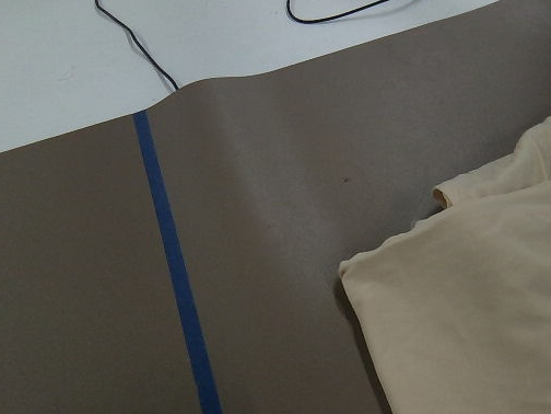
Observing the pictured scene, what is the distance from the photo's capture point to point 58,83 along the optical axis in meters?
0.571

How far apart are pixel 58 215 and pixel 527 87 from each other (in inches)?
13.27

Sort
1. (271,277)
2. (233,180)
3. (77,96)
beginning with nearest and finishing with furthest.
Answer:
(271,277) < (233,180) < (77,96)

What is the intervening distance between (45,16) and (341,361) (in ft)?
1.903

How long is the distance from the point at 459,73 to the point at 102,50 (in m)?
0.408

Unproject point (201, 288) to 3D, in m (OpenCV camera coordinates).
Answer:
(-0.044, 0.048, 0.302)

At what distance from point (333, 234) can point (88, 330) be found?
0.510ft

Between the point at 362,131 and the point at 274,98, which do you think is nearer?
the point at 362,131

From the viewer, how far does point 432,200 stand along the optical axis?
1.053ft

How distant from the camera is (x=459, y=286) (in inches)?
10.93

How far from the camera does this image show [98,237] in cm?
32.9

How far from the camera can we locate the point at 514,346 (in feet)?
0.864

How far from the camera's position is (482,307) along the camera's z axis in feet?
0.895

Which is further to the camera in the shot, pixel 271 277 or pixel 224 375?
pixel 271 277

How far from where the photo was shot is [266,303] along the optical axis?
0.292m

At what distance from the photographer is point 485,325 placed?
0.889ft

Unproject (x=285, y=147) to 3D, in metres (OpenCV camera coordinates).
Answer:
(0.007, -0.041, 0.353)

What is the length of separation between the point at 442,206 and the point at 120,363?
0.211 metres

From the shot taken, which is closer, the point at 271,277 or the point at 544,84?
the point at 271,277

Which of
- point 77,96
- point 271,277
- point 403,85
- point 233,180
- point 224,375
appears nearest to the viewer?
point 224,375

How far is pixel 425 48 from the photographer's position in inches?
15.37

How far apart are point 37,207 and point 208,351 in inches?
6.34

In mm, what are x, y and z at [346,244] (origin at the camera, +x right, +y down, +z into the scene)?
(43, 23, 308)
